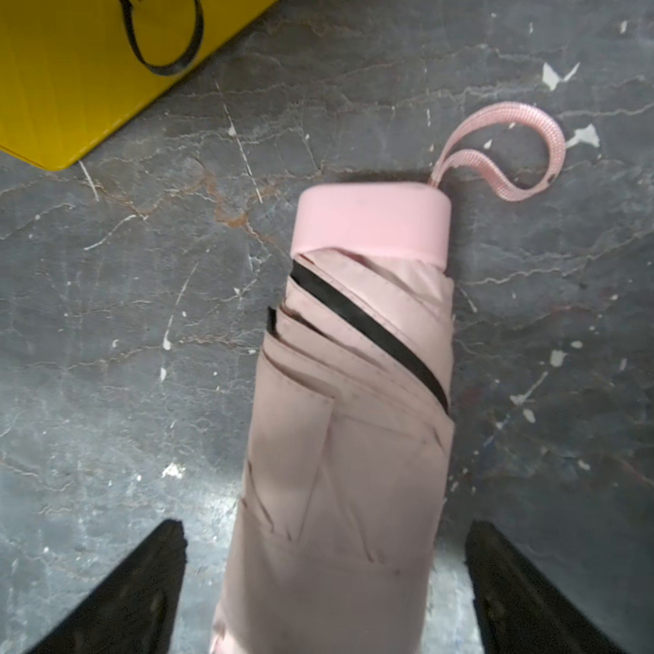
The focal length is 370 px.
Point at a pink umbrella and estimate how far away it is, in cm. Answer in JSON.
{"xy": [351, 428], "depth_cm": 9.9}
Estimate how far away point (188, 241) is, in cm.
16.6
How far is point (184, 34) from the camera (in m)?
0.148
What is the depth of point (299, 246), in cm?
12.5
